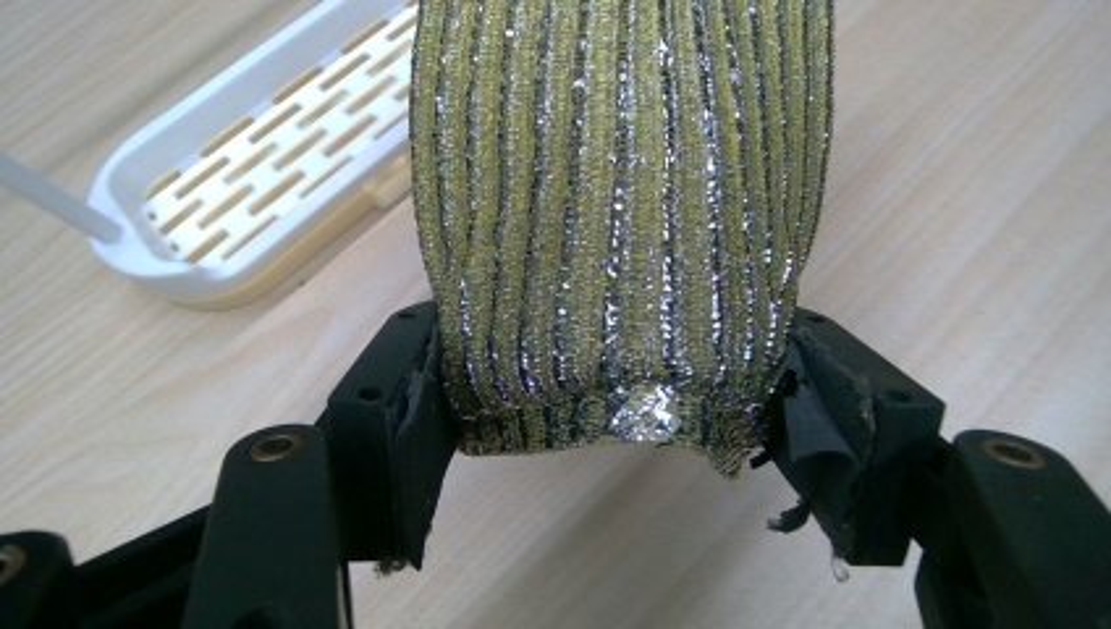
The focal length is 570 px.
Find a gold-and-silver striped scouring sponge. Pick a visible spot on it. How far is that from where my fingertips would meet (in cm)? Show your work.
Where the fingertips would meet: pixel (607, 347), depth ≈ 11.2 cm
Gold-and-silver striped scouring sponge: pixel (622, 116), depth ≈ 7.3 cm
Forward = object depth - fingertip depth = 7.3 - 11.2 = -3.9 cm
Right of the fingertips ≈ -0.2 cm
Down from the fingertips ≈ -3.2 cm
Distance = sqrt(forward^2 + right^2 + down^2) = sqrt((-3.9)^2 + (-0.2)^2 + (-3.2)^2) = 5.0 cm
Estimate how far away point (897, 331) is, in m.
0.161
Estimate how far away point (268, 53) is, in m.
0.203
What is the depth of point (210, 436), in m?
0.176
